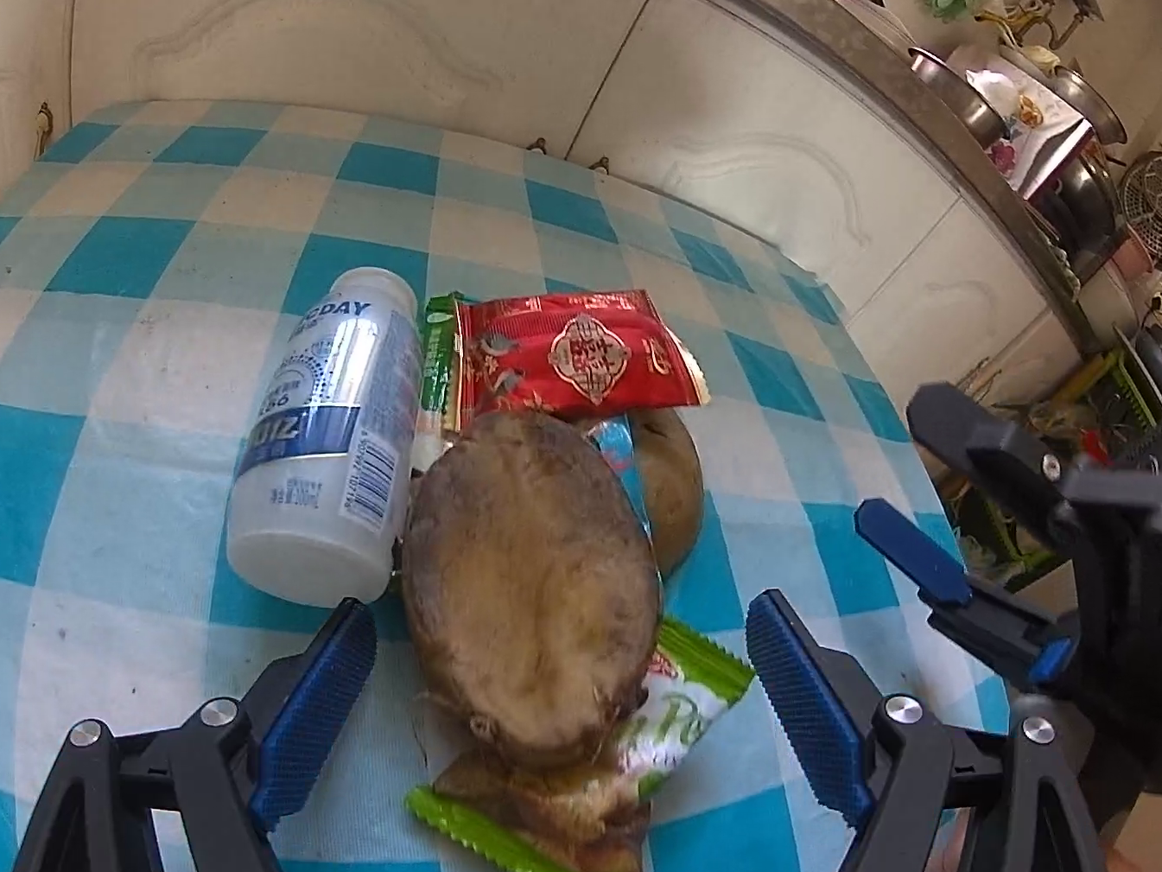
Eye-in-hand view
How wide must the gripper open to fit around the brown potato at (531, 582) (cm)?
roughly 5.7 centimeters
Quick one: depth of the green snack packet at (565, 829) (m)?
roughly 0.092 meters
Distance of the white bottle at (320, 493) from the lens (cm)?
roughly 9.6 centimeters
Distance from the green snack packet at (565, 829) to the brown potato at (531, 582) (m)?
roughly 0.056 meters
